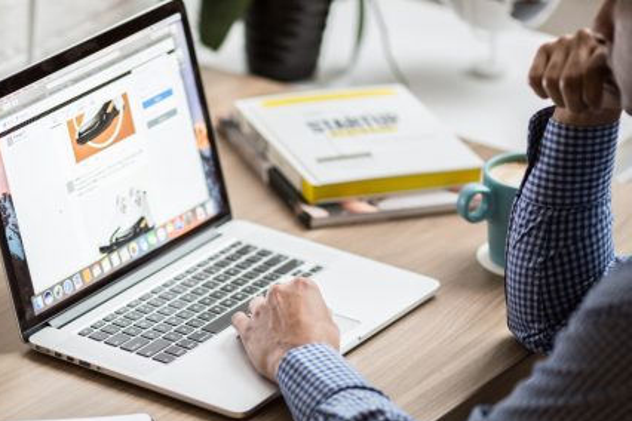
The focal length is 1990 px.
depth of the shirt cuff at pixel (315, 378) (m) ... 1.55
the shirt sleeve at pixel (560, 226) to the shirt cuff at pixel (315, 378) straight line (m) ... 0.27
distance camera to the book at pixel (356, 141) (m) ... 1.96
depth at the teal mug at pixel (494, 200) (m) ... 1.79
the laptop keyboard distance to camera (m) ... 1.72
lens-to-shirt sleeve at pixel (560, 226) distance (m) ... 1.67
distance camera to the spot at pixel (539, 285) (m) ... 1.67
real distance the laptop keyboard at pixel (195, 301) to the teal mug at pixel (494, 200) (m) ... 0.29
